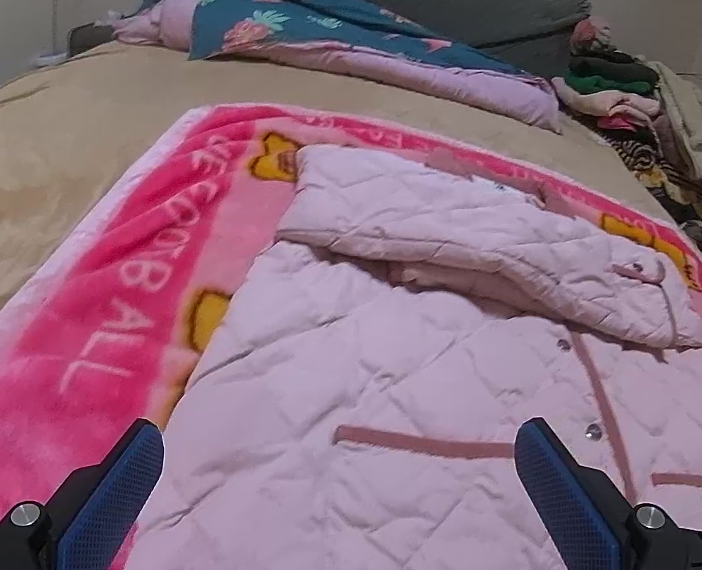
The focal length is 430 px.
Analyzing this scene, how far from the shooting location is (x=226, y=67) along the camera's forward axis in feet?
3.589

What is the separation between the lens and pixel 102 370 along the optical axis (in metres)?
0.252

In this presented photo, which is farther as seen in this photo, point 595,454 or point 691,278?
point 691,278

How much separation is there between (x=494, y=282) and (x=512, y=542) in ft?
0.745

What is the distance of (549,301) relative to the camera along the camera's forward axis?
366mm

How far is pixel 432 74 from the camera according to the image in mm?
1213

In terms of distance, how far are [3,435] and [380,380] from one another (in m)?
0.255

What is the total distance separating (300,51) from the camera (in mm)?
1150

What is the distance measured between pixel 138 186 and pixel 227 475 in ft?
1.251

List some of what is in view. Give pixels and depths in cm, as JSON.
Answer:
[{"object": "bright pink blanket", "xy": [70, 337], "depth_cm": 27.0}, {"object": "pale pink quilted jacket", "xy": [394, 422], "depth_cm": 25.1}]

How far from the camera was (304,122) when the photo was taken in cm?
67.9

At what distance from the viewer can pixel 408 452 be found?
0.764 feet

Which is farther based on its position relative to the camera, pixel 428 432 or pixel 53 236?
pixel 53 236

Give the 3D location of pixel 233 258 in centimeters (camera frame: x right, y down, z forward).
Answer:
(-10.7, -2.4, 38.4)

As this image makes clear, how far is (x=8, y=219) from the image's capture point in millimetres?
394

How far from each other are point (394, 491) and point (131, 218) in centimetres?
34.9

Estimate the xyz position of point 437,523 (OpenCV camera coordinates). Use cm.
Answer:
(4.6, 12.4, 19.9)

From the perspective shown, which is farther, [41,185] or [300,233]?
[41,185]
